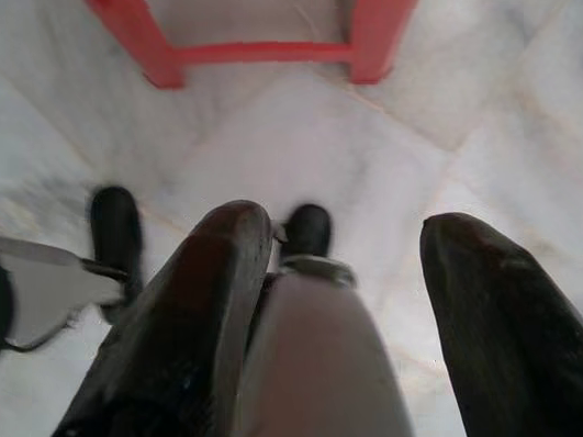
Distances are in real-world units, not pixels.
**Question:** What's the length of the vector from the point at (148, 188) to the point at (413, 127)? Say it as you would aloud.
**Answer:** Three hundred eighty-two millimetres.

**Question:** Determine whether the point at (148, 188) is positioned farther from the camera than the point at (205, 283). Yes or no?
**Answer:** Yes.

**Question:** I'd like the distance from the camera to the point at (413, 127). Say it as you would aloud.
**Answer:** Six hundred eleven millimetres.

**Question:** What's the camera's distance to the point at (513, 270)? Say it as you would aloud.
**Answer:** Sixty-nine millimetres.

